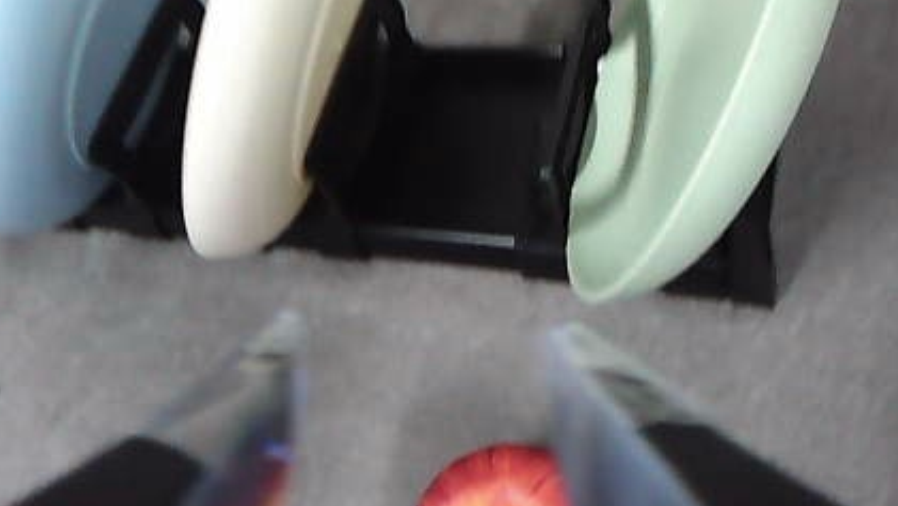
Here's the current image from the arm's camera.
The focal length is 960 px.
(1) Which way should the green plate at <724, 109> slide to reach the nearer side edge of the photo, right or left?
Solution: right
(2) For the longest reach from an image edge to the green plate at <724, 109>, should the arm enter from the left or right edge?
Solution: left
